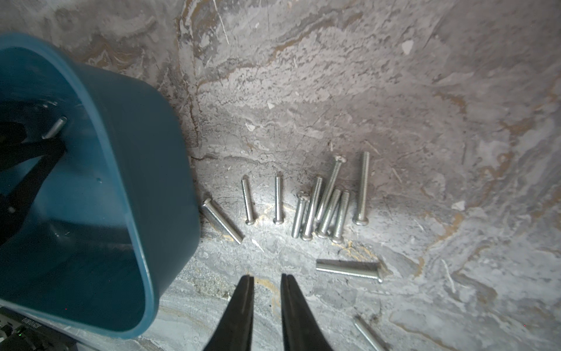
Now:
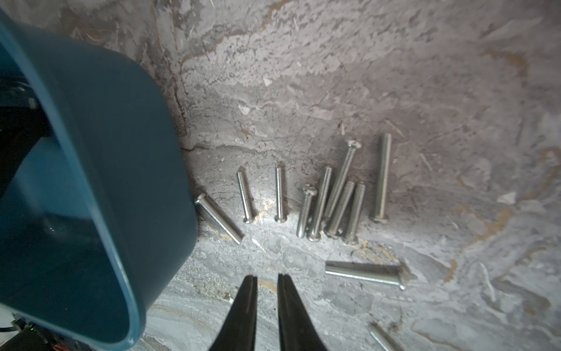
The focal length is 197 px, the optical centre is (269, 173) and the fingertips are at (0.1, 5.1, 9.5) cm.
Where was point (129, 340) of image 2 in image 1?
[142, 325]
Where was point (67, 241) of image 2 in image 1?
[70, 244]
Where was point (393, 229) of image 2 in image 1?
[372, 230]
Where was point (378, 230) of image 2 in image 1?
[360, 231]
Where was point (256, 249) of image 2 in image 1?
[255, 248]
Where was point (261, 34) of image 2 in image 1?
[266, 68]
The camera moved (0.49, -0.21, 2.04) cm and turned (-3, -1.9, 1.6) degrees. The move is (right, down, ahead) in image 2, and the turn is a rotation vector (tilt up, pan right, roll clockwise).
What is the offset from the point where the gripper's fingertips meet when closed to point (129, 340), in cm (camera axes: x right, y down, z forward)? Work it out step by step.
Match in image 1: (142, 325)
Lens distortion: small
Without the rotation = (142, 325) rotated by (3, 1.9, -1.6) degrees = (159, 310)
Parallax in x = 159 - 129 = 30 px
Pixels from centre = 159 - 269 = -110 px
Depth = (focal length * move right - pixels from centre * move ahead) / parallax = (197 * 0.49 - (-110) * 2.04) / 30 = (96.53 - (-224.4)) / 30 = 320.93 / 30 = 10.7 cm
Right of the camera: about -7.6 cm
Down from the camera: about 8.5 cm
Offset = (right, down, depth) - fingertips = (-7.6, 8.5, 10.7) - (0.1, 5.1, 9.5) = (-7.7, 3.4, 1.2) cm
Would the fingertips close on that exact spot? no
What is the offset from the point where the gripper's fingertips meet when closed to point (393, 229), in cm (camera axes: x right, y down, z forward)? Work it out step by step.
Match in image 1: (372, 230)
Lens distortion: small
Without the rotation = (372, 230) rotated by (3, 1.9, -1.6) degrees = (380, 217)
Parallax in x = 380 - 393 = -13 px
Pixels from centre = 380 - 269 = 111 px
Depth = (focal length * move right - pixels from centre * move ahead) / parallax = (197 * 0.49 - 111 * 2.04) / (-13) = (96.53 - 226.44) / (-13) = -129.91 / (-13) = 10.0 cm
Right of the camera = (x - centre x) * depth / focal length = (393 - 269) * 10.0 / 197 = 6.3 cm
Down from the camera = (y - centre y) * depth / focal length = (229 - 173) * 10.0 / 197 = 2.8 cm
Offset = (right, down, depth) - fingertips = (6.3, 2.8, 10.0) - (0.1, 5.1, 9.5) = (6.2, -2.3, 0.5) cm
Would the fingertips close on that exact spot? no
